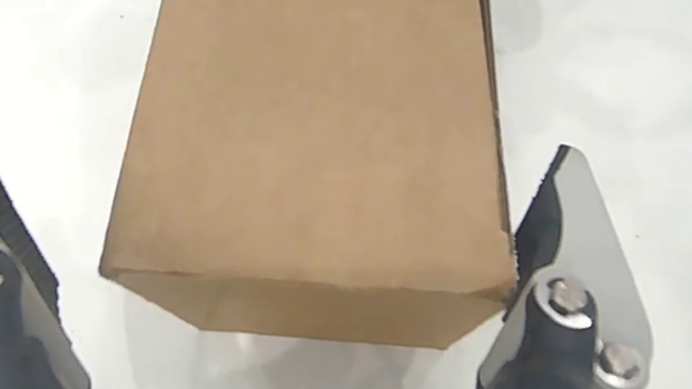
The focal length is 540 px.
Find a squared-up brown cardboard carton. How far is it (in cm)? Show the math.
Pixel: (315, 178)
Edge pixels: (135, 111), (498, 140)
Size in pixels = sqrt((498 - 135)^2 + (140 - 111)^2) = 364 px
True size ≈ 7.6 cm
Depth = focal length * true size / size in pixels = 540 * 7.6 / 364 = 11.3 cm
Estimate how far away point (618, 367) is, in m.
0.078
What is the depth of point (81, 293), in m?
0.185
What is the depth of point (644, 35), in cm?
21.1
